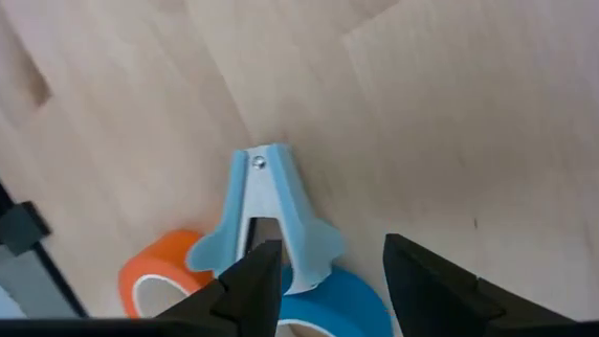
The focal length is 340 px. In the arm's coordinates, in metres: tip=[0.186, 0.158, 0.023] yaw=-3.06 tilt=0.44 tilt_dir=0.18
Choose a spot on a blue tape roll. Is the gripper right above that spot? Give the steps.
Blue tape roll: pixel (329, 313)
Where the gripper would land: (354, 217)
Gap right in the picture ≈ -0.001 m
Gap up in the picture ≈ -0.029 m
Picture right, in the arm's axes = (cos(yaw), sin(yaw)) = (cos(-3.06), sin(-3.06)) = (-0.997, -0.082)
Picture up, in the arm's axes = (-sin(yaw), cos(yaw)) = (0.082, -0.997)
Move = gap right × picture right + gap up × picture up = -0.001 × (-0.997, -0.082) + (-0.029) × (0.082, -0.997) = (-0.001, 0.029) m
Target = tip + move = (0.186, 0.158) + (-0.001, 0.029) = (0.185, 0.187) m
Length of the move = √((-0.001)² + 0.029²) = 0.029 m
Lined up (within 0.02 m)? 0.029 ≥ 0.02, so no
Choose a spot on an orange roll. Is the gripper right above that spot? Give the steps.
Orange roll: pixel (157, 283)
Where the gripper would land: (354, 217)
Gap right in the picture ≈ -0.090 m
Gap up in the picture ≈ -0.046 m
Picture right, in the arm's axes = (cos(yaw), sin(yaw)) = (cos(-3.06), sin(-3.06)) = (-0.997, -0.082)
Picture up, in the arm's axes = (-sin(yaw), cos(yaw)) = (0.082, -0.997)
Move = gap right × picture right + gap up × picture up = -0.090 × (-0.997, -0.082) + (-0.046) × (0.082, -0.997) = (0.086, 0.053) m
Target = tip + move = (0.186, 0.158) + (0.086, 0.053) = (0.272, 0.211) m
Length of the move = √(0.086² + 0.053²) = 0.101 m
Lined up (within 0.02 m)? 0.101 ≥ 0.02, so no
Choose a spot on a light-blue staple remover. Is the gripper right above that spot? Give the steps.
Light-blue staple remover: pixel (267, 209)
Where the gripper would land: (354, 217)
Gap right in the picture ≈ -0.028 m
Gap up in the picture ≈ 0.005 m
Picture right, in the arm's axes = (cos(yaw), sin(yaw)) = (cos(-3.06), sin(-3.06)) = (-0.997, -0.082)
Picture up, in the arm's axes = (-sin(yaw), cos(yaw)) = (0.082, -0.997)
Move = gap right × picture right + gap up × picture up = -0.028 × (-0.997, -0.082) + 0.005 × (0.082, -0.997) = (0.028, -0.003) m
Target = tip + move = (0.186, 0.158) + (0.028, -0.003) = (0.214, 0.155) m
Length of the move = √(0.028² + (-0.003)²) = 0.028 m
Lined up (within 0.02 m)? 0.028 ≥ 0.02, so no
